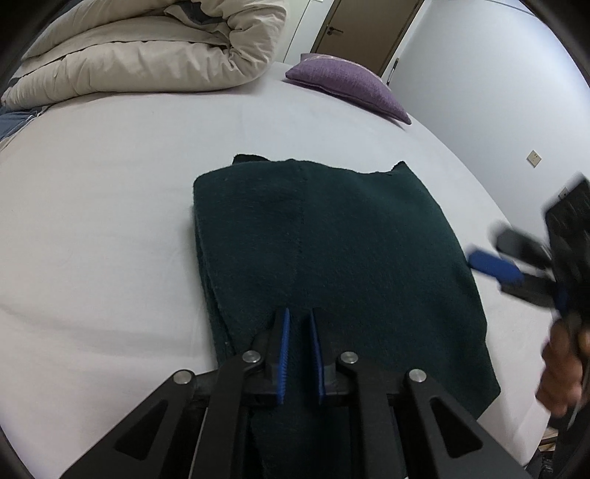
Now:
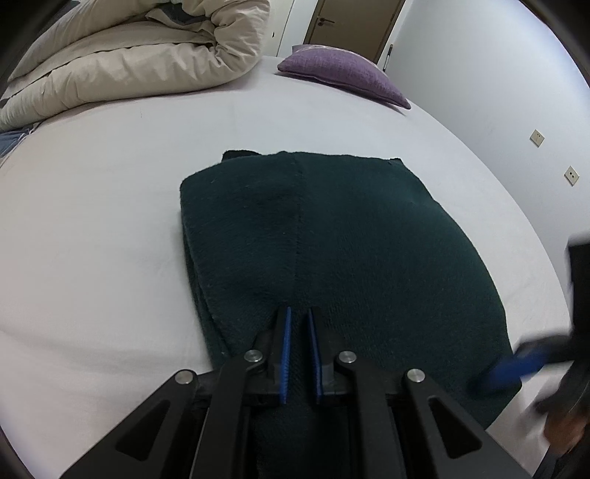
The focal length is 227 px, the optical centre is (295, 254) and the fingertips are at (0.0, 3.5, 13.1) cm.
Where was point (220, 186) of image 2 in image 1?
[230, 186]
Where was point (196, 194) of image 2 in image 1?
[209, 190]
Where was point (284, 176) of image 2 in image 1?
[287, 182]
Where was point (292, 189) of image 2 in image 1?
[294, 194]
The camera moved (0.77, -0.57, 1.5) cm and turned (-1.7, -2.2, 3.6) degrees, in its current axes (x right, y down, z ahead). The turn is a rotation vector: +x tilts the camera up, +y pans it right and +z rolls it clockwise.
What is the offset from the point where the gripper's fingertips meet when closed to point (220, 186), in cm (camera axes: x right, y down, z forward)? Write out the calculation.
Match in image 1: (230, 186)
Lens distortion: too large to triangulate
Estimated depth ≈ 14.1 cm
Right of the camera ≈ -5.0 cm
Down from the camera ≈ -4.5 cm
From the fingertips = (right, down, depth) - fingertips = (-5.0, -4.5, 14.1) - (0.0, 3.5, 13.1) = (-5.0, -8.0, 1.0) cm
Between the fingers? no
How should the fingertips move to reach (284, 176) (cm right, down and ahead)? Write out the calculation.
Match in image 1: (287, 182)
Lens distortion: small
Corrected for the turn = (287, 182) rotated by (1.7, 2.2, -3.6) degrees = (291, 175)
Shift in x = 291 - 284 = 7 px, too small to triangulate
Estimated depth ≈ 15.4 cm
Right of the camera ≈ -0.8 cm
Down from the camera ≈ -5.5 cm
From the fingertips = (right, down, depth) - fingertips = (-0.8, -5.5, 15.4) - (0.0, 3.5, 13.1) = (-0.8, -9.0, 2.3) cm
Between the fingers? no
